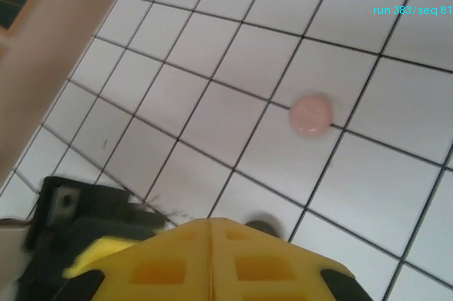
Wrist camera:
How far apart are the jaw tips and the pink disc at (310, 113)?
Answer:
Approximately 31.8 cm.
